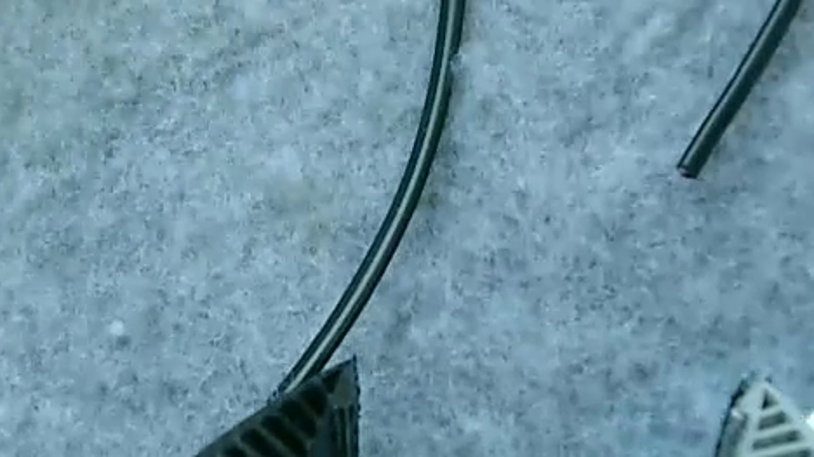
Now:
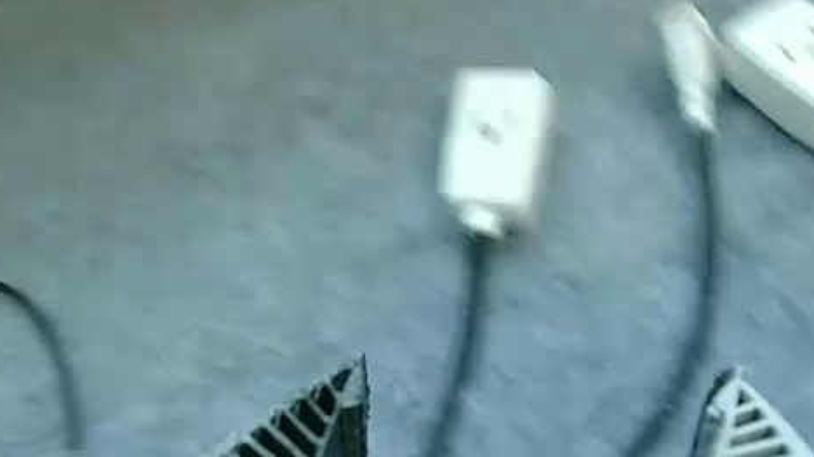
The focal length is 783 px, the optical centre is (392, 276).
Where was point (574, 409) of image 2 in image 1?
[634, 36]
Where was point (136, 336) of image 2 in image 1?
out of view
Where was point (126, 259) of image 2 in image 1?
out of view
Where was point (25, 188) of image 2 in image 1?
out of view
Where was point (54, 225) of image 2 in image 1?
out of view
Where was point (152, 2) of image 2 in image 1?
out of view
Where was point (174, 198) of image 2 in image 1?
out of view
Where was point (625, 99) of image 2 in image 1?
out of view
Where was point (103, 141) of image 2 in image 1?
out of view
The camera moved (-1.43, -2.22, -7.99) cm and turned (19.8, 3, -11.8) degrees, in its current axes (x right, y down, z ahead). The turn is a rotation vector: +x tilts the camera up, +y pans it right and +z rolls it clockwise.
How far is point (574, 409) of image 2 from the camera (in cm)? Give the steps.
In image 1: (634, 36)
Lens distortion: small
With the camera's turn undone = (634, 36) rotated by (-19.8, -3, 11.8) degrees = (597, 361)
Disparity in y = 361 - 409 = -48 px
Pixels from centre = 361 - 276 = 85 px
Depth = (focal length · move down - pixels from centre · move ahead) / disparity = (783 · (-2.22) - 85 · (-7.99)) / (-48) = (-1738.26 - (-679.15)) / (-48) = -1059.11 / (-48) = 22.1 cm
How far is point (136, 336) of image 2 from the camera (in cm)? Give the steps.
In image 1: out of view, so can't triangulate
Estimated depth ≈ 28.1 cm
